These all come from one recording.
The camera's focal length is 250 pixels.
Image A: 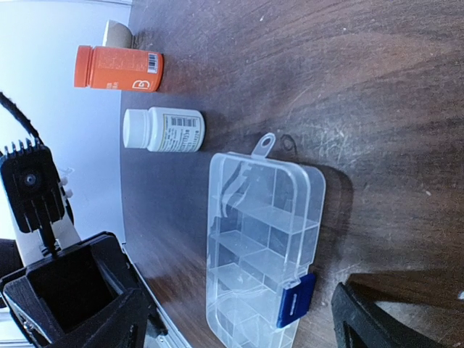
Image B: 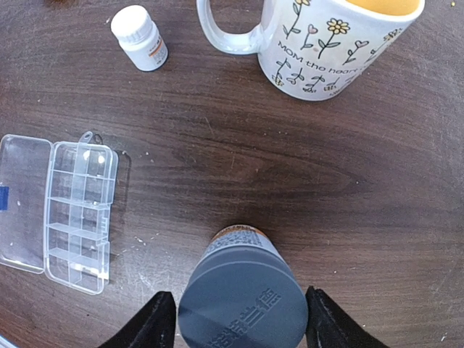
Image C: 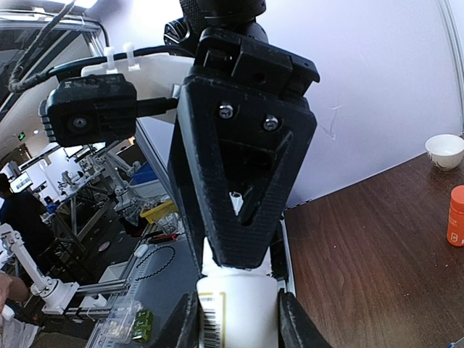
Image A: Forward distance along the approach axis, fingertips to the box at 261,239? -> 4.7 centimeters
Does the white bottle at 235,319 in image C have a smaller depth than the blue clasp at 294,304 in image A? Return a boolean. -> true
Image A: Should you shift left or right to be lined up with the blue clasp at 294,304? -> right
